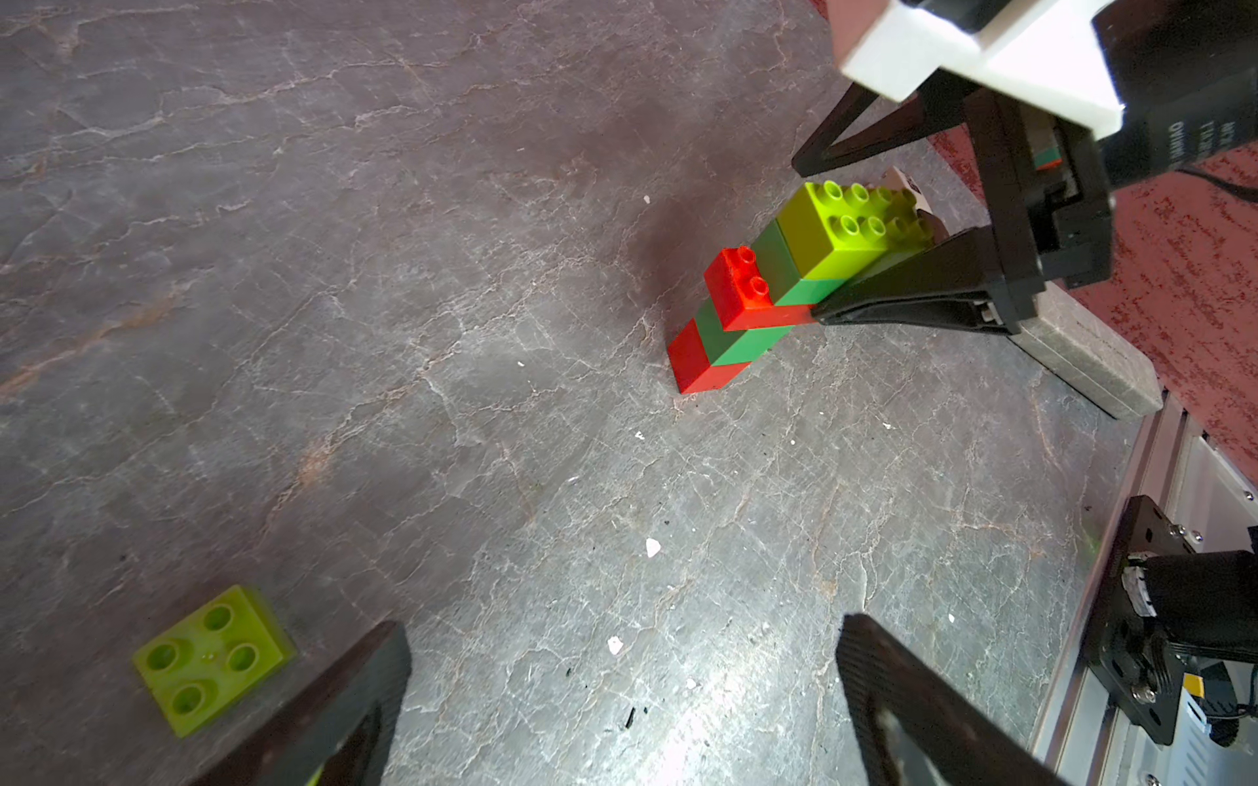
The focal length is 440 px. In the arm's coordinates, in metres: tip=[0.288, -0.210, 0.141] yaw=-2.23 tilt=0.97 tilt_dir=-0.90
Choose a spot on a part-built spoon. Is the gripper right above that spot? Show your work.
Part-built spoon: at (762, 300)
Where the gripper would land: (532, 631)
Gap right in the image ≈ 0.080 m
Gap up in the image ≈ 0.127 m
Image right, in the arm's axes = (cos(yaw), sin(yaw)) = (cos(-2.23), sin(-2.23)) = (-0.612, -0.790)
Image up, in the arm's axes = (-sin(yaw), cos(yaw)) = (0.790, -0.612)
Move = gap right × image right + gap up × image up = 0.080 × (-0.612, -0.790) + 0.127 × (0.790, -0.612) = (0.051, -0.141) m
Goal = tip + move = (0.288, -0.210) + (0.051, -0.141) = (0.339, -0.351) m
Distance to move = √(0.051² + (-0.141)²) = 0.150 m
Lined up (within 0.02 m)? 0.150 ≥ 0.02, so no
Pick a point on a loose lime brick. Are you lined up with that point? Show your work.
Loose lime brick: at (211, 656)
Where the gripper would land: (532, 631)
Gap right in the image ≈ -0.113 m
Gap up in the image ≈ -0.006 m
Image right, in the arm's axes = (cos(yaw), sin(yaw)) = (cos(-2.23), sin(-2.23)) = (-0.612, -0.790)
Image up, in the arm's axes = (-sin(yaw), cos(yaw)) = (0.790, -0.612)
Move = gap right × image right + gap up × image up = -0.113 × (-0.612, -0.790) + (-0.006) × (0.790, -0.612) = (0.064, 0.093) m
Goal = tip + move = (0.288, -0.210) + (0.064, 0.093) = (0.352, -0.117) m
Distance to move = √(0.064² + 0.093²) = 0.113 m
Lined up (within 0.02 m)? 0.113 ≥ 0.02, so no
